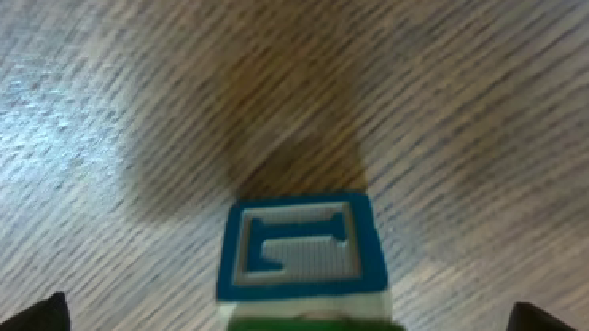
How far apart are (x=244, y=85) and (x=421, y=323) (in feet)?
0.251

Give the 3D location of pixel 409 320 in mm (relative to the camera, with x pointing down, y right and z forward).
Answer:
(39, 29, 132)

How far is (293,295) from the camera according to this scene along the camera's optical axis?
0.284 ft

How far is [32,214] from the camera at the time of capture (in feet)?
0.376

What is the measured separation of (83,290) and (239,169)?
52 millimetres

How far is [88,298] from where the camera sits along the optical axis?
0.127m

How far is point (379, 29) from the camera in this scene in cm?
9.4

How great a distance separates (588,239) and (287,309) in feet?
0.249

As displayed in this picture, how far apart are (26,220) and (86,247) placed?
0.015 meters

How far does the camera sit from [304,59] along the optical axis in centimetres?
9.7

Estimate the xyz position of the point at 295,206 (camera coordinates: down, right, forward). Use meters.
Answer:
(0.008, 0.000, 0.108)

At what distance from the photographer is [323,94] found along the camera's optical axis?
0.331 ft

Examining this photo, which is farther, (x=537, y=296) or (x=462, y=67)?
(x=537, y=296)

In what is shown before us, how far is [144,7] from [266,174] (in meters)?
0.041

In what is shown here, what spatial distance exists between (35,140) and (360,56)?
0.224ft

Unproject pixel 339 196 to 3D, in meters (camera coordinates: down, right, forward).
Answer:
(0.006, 0.009, 0.109)

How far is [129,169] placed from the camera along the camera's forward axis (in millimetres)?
109

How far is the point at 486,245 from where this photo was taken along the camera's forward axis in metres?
0.120

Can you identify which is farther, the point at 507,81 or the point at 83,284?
the point at 83,284

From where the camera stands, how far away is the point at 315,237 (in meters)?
0.098

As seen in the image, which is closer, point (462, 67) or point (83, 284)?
point (462, 67)
